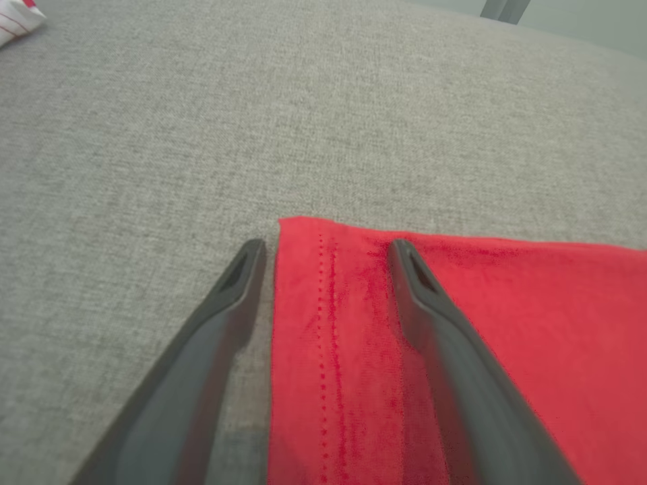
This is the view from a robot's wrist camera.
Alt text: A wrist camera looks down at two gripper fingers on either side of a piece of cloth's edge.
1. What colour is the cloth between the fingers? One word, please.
Red
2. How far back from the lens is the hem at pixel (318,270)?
Close to 9.7 centimetres.
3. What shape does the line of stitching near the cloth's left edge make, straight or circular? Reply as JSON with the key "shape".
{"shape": "straight"}
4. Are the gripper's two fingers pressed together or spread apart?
Spread apart
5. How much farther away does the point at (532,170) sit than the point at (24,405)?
6.0 centimetres more distance.
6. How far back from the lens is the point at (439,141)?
Its depth is about 13.4 centimetres.
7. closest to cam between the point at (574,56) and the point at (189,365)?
Going with the point at (189,365).
